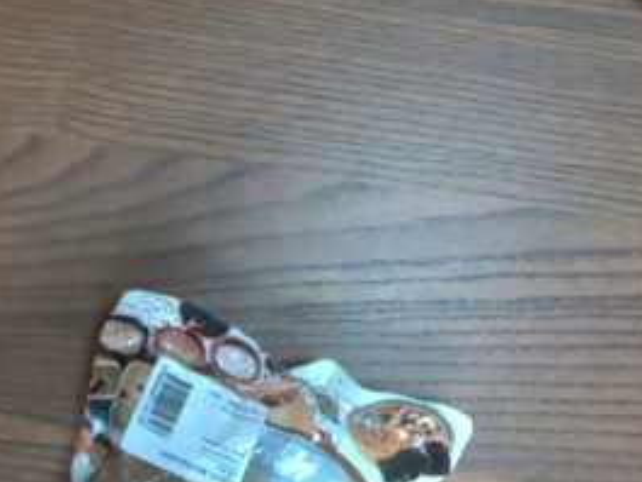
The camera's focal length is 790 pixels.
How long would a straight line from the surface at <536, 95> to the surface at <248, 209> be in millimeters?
141 millimeters

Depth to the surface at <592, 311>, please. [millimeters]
362 millimeters

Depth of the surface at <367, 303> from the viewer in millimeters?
351 millimeters

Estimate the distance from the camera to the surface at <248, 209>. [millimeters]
349 millimeters

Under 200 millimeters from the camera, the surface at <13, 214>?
no

